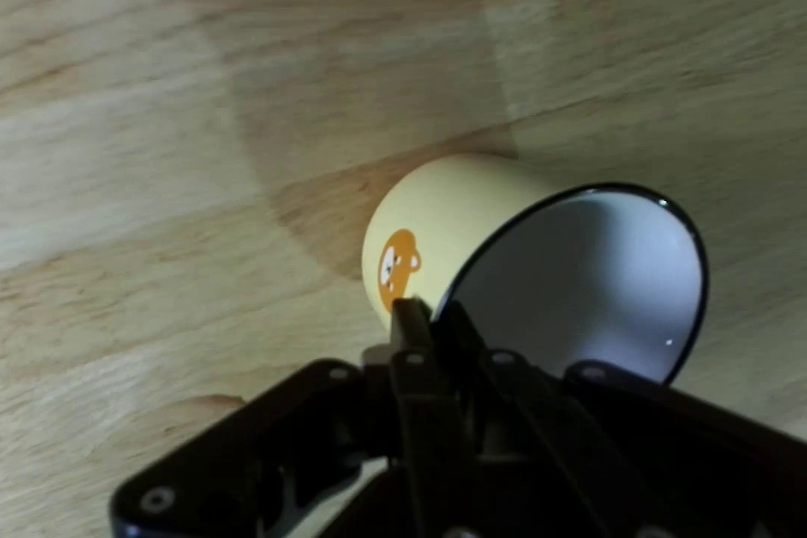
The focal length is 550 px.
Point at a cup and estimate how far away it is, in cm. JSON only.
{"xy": [569, 267], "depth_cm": 21.4}
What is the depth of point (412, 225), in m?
0.195
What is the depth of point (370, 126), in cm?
21.3
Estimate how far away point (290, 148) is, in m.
0.208
